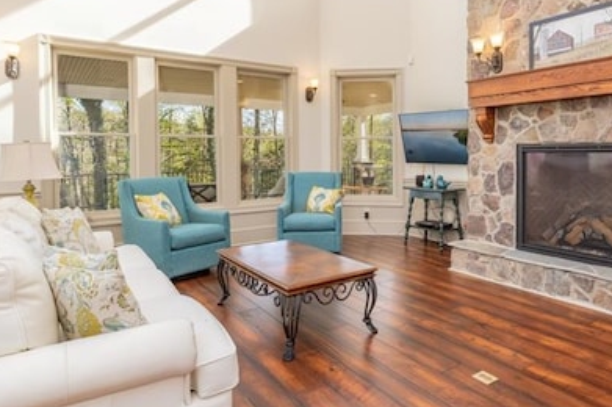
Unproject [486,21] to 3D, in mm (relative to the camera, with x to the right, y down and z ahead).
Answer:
(1702, -1722, 3916)

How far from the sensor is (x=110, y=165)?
5.13 m

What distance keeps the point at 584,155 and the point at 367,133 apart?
125 inches

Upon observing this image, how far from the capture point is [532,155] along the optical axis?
12.1 ft

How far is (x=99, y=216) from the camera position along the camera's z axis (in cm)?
499

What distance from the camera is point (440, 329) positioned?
297cm

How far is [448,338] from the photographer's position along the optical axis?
283cm

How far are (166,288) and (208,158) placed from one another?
122 inches

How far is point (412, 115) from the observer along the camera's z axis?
5417 millimetres

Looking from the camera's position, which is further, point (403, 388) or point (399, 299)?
point (399, 299)

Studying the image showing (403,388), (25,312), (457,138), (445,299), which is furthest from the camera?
(457,138)

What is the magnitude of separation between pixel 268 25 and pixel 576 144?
3966mm

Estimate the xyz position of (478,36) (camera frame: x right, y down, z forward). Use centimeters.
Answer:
(165, -160, 399)

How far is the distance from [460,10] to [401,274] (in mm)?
3235

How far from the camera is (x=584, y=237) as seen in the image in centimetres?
338

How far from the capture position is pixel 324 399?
2.28m

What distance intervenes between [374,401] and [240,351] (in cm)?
98

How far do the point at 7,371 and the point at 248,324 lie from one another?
6.01 feet

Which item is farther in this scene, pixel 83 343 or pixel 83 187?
pixel 83 187

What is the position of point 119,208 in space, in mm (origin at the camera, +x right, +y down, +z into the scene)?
(-1856, 31, 4916)

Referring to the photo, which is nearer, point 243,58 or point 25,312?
point 25,312

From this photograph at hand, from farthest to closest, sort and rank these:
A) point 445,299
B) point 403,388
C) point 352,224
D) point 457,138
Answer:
point 352,224 → point 457,138 → point 445,299 → point 403,388

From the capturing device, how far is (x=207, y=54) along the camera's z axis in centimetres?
532
